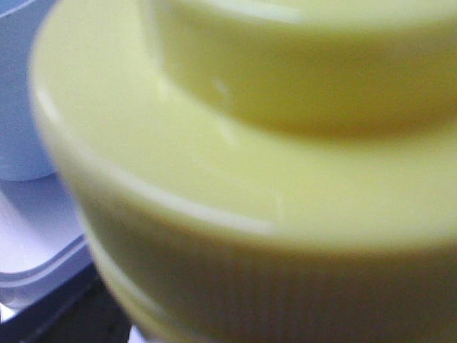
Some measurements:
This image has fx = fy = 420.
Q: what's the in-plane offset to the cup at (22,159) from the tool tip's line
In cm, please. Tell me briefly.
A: Translate 11.5 cm left and 0.3 cm up.
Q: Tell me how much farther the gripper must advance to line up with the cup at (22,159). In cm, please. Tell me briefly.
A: Approx. 8.1 cm.
